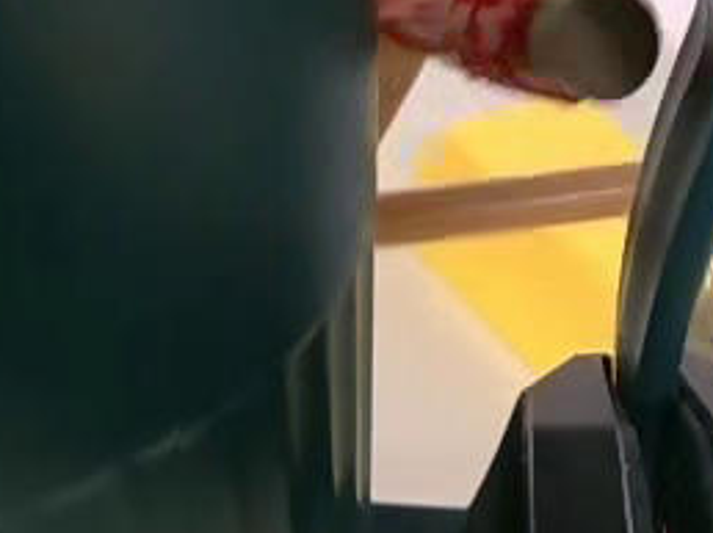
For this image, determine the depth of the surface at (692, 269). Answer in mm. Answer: 75 millimetres.
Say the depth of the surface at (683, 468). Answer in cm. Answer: 7.5 centimetres.
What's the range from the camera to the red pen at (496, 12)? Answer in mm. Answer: 78 millimetres.
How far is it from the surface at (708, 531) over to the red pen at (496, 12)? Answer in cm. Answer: 3.9 centimetres.
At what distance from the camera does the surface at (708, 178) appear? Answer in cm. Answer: 7.0 centimetres.
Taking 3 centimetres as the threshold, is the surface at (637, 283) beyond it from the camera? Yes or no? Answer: Yes.
